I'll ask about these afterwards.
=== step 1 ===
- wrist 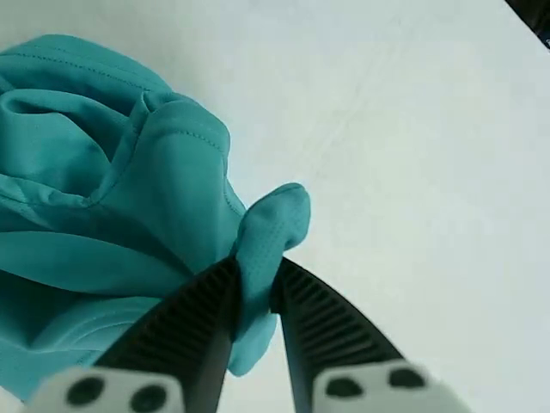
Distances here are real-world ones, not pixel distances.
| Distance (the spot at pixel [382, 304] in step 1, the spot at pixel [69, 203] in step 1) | 22 centimetres. |
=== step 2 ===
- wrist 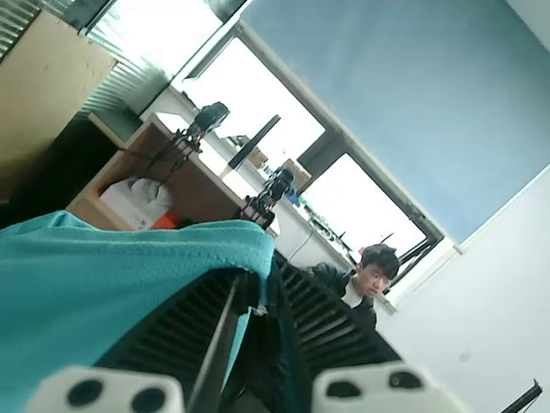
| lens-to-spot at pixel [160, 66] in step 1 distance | 23 centimetres. |
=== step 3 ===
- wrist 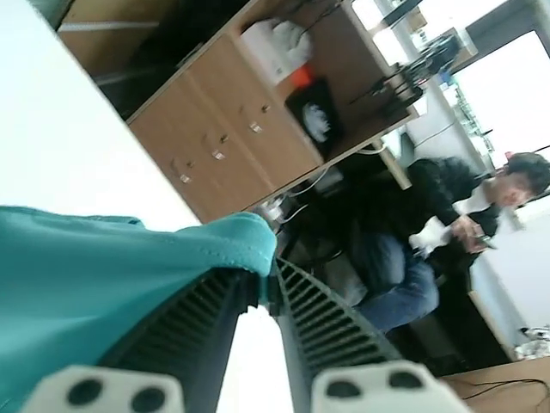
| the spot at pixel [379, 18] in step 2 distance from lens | 207 centimetres. |
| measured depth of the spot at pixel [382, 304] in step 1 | 29 centimetres. |
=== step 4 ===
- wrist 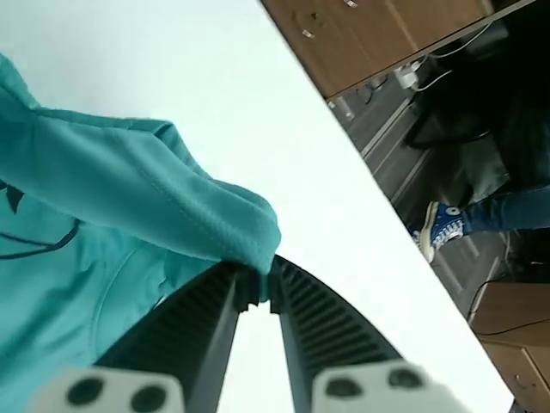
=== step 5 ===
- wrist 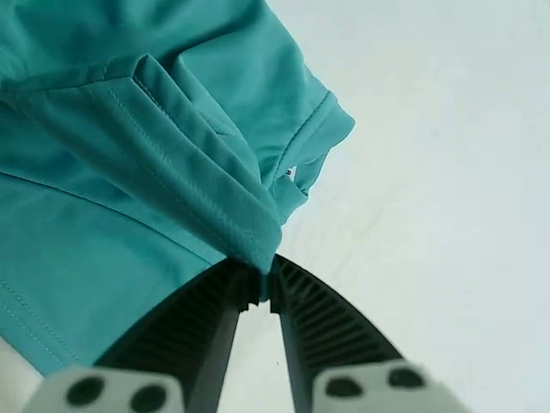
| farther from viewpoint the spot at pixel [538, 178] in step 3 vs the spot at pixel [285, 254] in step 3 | The spot at pixel [285, 254] in step 3. |
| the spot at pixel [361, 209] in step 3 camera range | 186 centimetres. |
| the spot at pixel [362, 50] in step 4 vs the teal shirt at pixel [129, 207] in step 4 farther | The spot at pixel [362, 50] in step 4. |
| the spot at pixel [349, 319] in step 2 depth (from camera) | 10 centimetres. |
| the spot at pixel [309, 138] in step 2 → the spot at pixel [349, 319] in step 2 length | 232 centimetres. |
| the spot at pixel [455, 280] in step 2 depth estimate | 246 centimetres. |
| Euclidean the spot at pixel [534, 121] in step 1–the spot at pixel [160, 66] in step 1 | 30 centimetres. |
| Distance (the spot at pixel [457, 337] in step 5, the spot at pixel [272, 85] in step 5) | 25 centimetres. |
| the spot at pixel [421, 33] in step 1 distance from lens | 28 centimetres. |
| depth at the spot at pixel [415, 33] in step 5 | 29 centimetres. |
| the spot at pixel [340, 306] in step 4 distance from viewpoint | 11 centimetres. |
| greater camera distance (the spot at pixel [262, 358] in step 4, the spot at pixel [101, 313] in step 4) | The spot at pixel [262, 358] in step 4. |
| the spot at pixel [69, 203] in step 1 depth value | 19 centimetres. |
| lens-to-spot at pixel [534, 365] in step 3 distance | 169 centimetres. |
